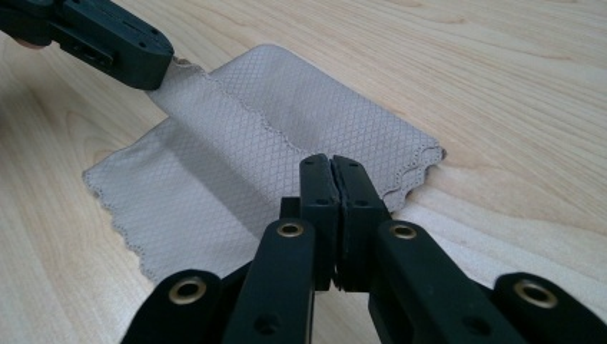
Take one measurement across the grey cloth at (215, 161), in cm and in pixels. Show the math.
Actual size ≈ 14.1 cm
Opposite edges: (104, 204), (372, 103)
Size in pixels = sqrt((372 - 104)^2 + (204 - 103)^2) = 286 px
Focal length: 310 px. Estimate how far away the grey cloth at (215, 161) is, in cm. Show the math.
Distance = focal length * actual size / size in pixels = 310 * 14.1 / 286 = 15.3 cm
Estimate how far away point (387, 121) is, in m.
0.141
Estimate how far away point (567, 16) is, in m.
0.201
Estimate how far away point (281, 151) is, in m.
0.111
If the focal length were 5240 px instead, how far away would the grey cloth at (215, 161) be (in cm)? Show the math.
Distance = focal length * actual size / size in pixels = 5240 * 14.1 / 286 = 258.3 cm
